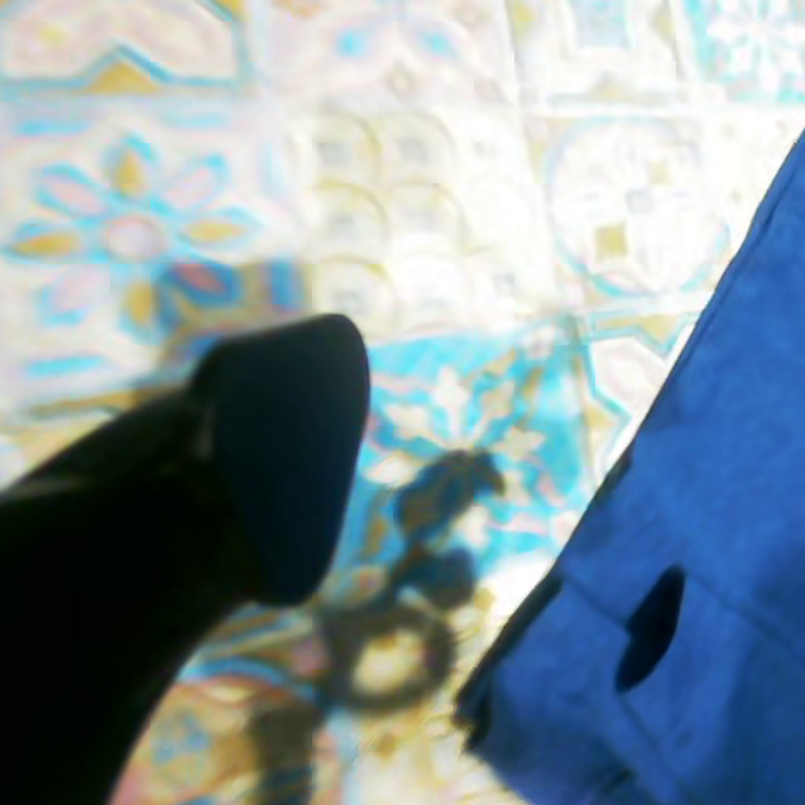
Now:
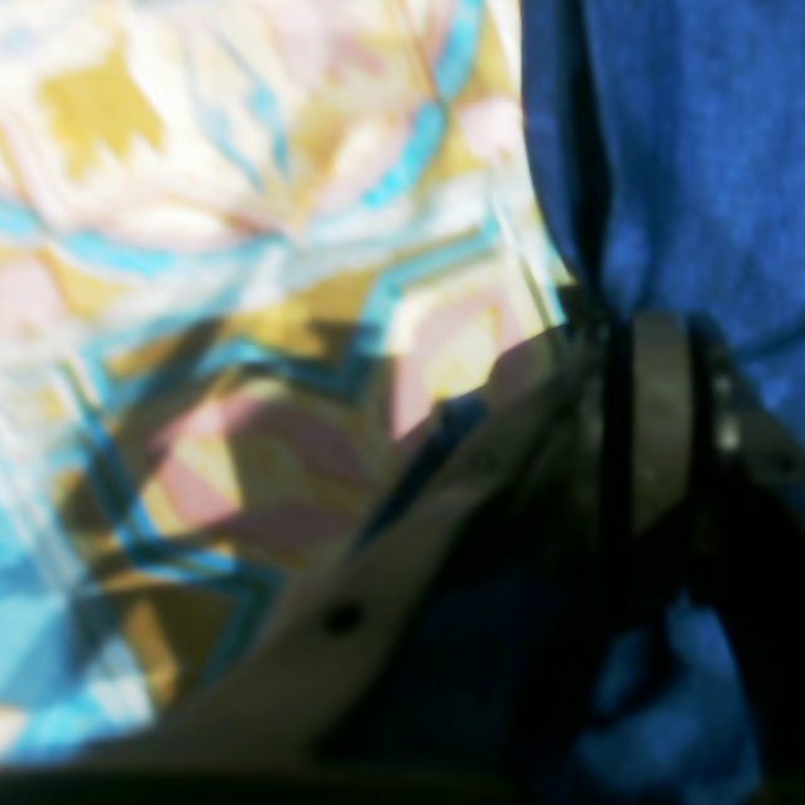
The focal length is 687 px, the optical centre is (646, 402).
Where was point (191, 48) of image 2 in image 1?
[641, 228]
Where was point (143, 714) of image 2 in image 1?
[580, 449]
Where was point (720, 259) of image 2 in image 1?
[799, 341]
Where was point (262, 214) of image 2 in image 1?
[651, 285]
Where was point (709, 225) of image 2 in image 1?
[796, 328]
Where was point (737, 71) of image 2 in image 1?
out of view
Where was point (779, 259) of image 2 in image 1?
out of view
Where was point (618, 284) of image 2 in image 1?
[765, 339]
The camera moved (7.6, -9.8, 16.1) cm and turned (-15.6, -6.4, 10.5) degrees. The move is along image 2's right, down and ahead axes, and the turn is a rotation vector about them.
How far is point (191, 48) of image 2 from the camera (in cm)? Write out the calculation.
Match in image 1: (641, 228)
Lens distortion: small
Without the rotation = (641, 228) rotated by (15.6, 6.4, -10.5) degrees = (668, 5)
Parallax in x = 668 - 191 = 477 px
Pixels from centre = 668 - 646 = 22 px
Depth = (focal length × move right - pixels from centre × move ahead) / parallax = (687 × 7.6 - 22 × 16.1) / 477 = (5221.2 - 354.2) / 477 = 4867 / 477 = 10.2 cm
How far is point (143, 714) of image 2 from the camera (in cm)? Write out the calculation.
Match in image 1: (580, 449)
Lens distortion: small
Without the rotation = (580, 449) rotated by (15.6, 6.4, -10.5) degrees = (649, 265)
Parallax in x = 649 - 143 = 506 px
Pixels from centre = 649 - 646 = 3 px
Depth = (focal length × move right - pixels from centre × move ahead) / parallax = (687 × 7.6 - 3 × 16.1) / 506 = (5221.2 - 48.3) / 506 = 5172.9 / 506 = 10.2 cm
